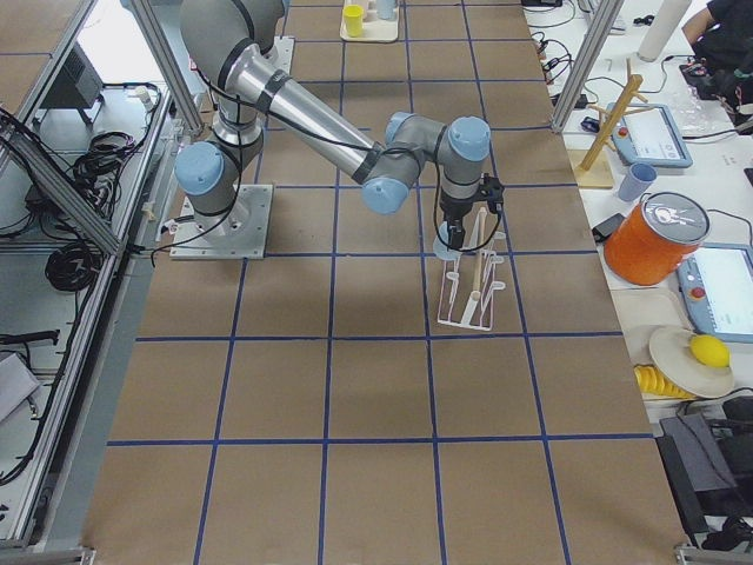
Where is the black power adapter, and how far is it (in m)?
(598, 233), 1.261 m
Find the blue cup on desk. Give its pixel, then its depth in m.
(640, 175), 1.308 m
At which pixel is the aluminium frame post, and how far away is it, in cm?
(602, 22), 110.0 cm
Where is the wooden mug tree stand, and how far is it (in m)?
(594, 160), 1.419 m
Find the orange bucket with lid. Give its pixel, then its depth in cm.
(647, 240), 107.8 cm
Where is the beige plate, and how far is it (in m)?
(673, 357), 1.071 m
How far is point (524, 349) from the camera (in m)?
1.045
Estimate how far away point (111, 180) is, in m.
2.148
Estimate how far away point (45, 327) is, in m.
1.775
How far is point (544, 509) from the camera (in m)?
0.877
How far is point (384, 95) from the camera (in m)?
1.499
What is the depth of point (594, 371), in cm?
101.3
